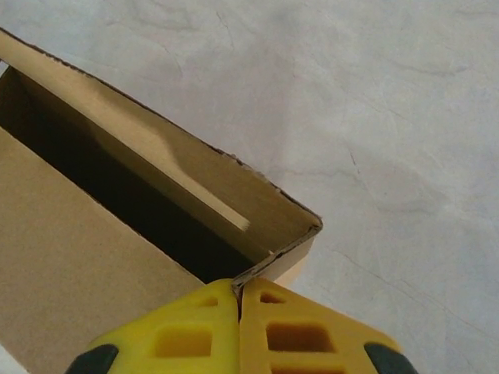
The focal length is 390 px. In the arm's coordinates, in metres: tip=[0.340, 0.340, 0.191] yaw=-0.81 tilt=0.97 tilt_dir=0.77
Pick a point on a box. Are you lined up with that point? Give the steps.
Box: at (73, 211)
Where the gripper would land if lowered straight down: (240, 349)
Gap right in the image: about -0.054 m
Gap up in the image: about 0.032 m
Image right, in the arm's axes = (cos(yaw), sin(yaw)) = (cos(-0.81), sin(-0.81)) = (0.689, -0.724)
Image up, in the arm's axes = (-sin(yaw), cos(yaw)) = (0.724, 0.689)
Move = gap right * image right + gap up * image up = -0.054 * (0.689, -0.724) + 0.032 * (0.724, 0.689) = (-0.014, 0.061) m
Target = tip + move = (0.340, 0.340) + (-0.014, 0.061) = (0.326, 0.401) m
Distance to move = sqrt((-0.014)^2 + 0.061^2) = 0.063 m
Lined up (within 0.02 m)? 0.063 >= 0.02, so no
